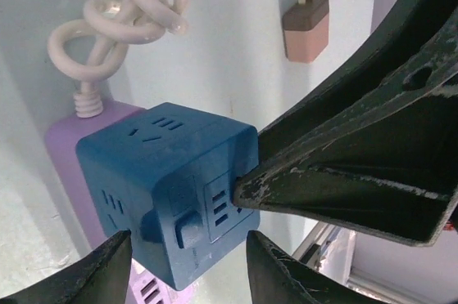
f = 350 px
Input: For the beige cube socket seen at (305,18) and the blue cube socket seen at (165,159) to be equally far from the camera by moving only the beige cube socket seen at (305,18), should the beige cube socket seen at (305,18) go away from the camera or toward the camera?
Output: toward the camera
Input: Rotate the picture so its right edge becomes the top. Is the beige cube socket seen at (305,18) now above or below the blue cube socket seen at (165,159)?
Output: above
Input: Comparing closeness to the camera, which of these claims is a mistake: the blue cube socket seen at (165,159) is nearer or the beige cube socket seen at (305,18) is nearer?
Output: the beige cube socket is nearer
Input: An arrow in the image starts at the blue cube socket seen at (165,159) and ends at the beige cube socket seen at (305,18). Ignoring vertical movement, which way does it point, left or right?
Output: right
